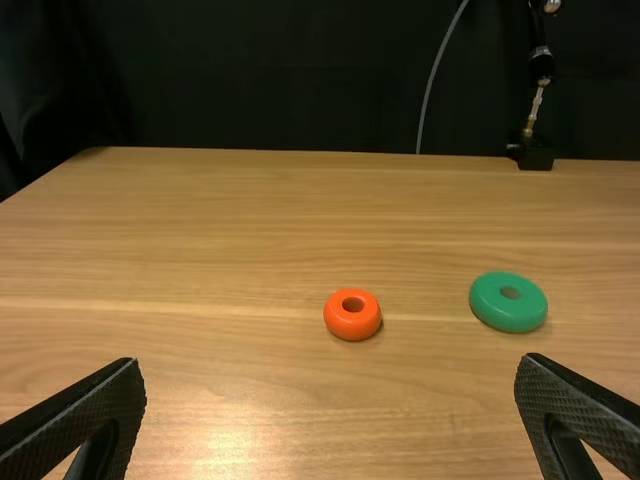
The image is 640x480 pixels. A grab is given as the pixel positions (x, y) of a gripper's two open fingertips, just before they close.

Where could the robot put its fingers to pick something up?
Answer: [[310, 317], [393, 325]]

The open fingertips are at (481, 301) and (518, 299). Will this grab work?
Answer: No

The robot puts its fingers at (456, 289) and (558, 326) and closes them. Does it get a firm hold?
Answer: Yes

